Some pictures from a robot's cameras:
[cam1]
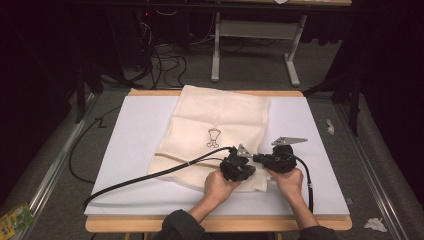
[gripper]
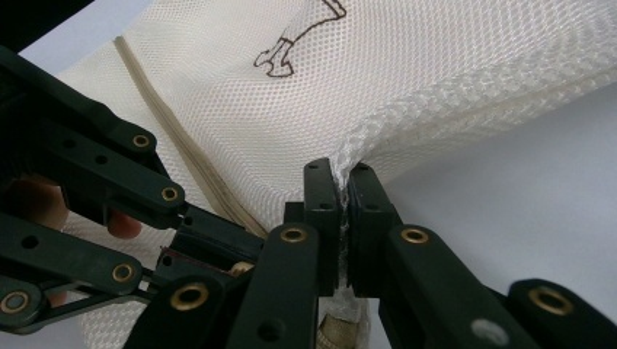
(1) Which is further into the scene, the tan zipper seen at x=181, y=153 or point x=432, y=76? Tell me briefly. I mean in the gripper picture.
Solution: I'd go with the tan zipper seen at x=181, y=153.
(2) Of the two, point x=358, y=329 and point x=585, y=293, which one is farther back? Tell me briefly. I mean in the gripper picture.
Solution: I'd go with point x=585, y=293.
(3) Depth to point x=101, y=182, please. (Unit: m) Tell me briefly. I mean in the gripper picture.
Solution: The camera is 0.085 m from point x=101, y=182.
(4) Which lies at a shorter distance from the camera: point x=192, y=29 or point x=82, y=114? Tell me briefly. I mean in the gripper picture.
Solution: Point x=82, y=114 is closer.
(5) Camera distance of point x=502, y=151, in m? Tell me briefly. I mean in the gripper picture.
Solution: Around 0.155 m.
